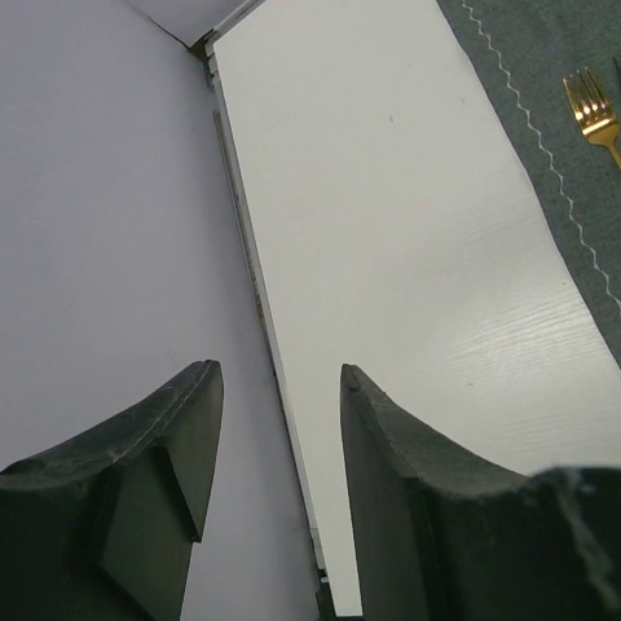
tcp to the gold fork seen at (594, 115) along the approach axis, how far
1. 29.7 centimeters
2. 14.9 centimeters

1

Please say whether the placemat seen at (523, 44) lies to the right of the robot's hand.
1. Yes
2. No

1

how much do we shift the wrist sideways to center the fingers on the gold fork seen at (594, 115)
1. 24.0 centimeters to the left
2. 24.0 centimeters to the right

2

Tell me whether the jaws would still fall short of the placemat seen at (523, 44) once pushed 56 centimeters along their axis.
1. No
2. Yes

1

